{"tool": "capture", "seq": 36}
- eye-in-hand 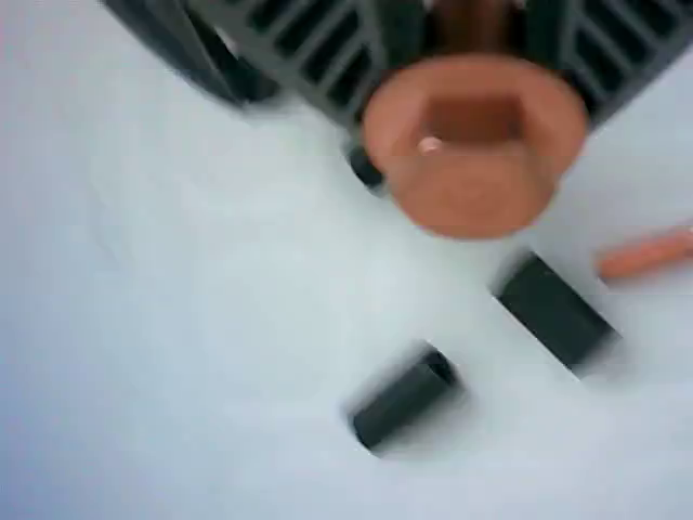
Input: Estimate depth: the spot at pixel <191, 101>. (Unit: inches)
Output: around 12.6in
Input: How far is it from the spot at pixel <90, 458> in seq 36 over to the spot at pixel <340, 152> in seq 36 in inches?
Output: around 9.6in
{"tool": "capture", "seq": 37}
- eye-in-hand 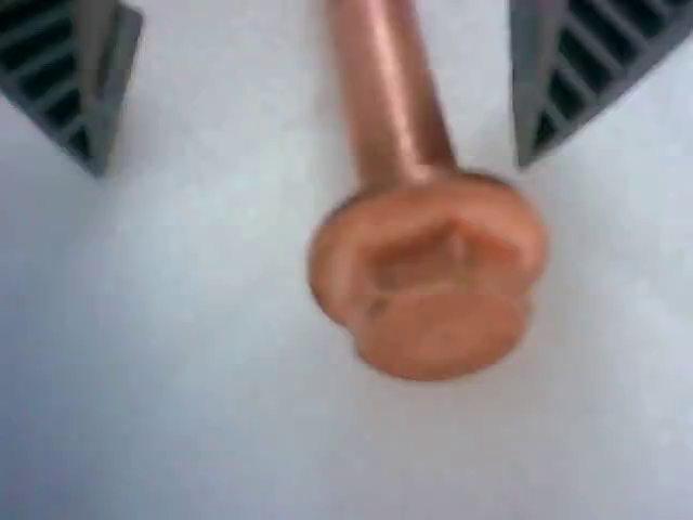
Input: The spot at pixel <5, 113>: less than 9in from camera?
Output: yes
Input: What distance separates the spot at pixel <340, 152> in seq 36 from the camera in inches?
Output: around 13.3in
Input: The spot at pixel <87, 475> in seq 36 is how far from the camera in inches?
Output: around 11.1in
